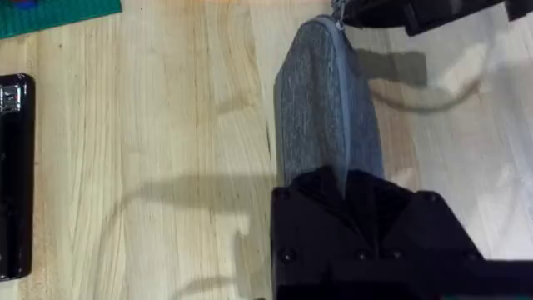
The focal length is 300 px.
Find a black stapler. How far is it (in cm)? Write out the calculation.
Pixel: (15, 174)
Endpoints: (17, 73), (17, 278)
Apparent span = 278 - 73 = 205 px
Actual span ~ 18.3 cm
Distance from the camera = focal length * actual span / apparent span = 300 * 18.3 / 205 = 26.8 cm
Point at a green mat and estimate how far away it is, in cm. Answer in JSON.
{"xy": [57, 15], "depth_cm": 30.7}
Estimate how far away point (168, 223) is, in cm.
27.1
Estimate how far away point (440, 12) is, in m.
0.172
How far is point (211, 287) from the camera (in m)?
0.262
